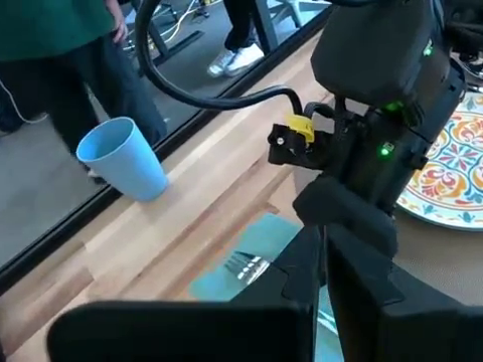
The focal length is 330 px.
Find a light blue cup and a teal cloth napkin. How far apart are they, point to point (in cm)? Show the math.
Light blue cup: at (115, 152), depth ≈ 39.1 cm
Teal cloth napkin: at (265, 237), depth ≈ 36.0 cm
Offset in the image plane ≈ 20.7 cm
Depth offset = 39.1 - 36.0 = 3.1 cm
Straight-line distance = sqrt(offset in the image plane^2 + depth offset^2) = sqrt(20.7^2 + 3.1^2) = 20.9 cm
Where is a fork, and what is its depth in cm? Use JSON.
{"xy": [247, 265], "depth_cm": 34.4}
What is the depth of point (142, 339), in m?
0.035
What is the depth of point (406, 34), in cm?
16.4
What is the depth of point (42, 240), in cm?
44.4
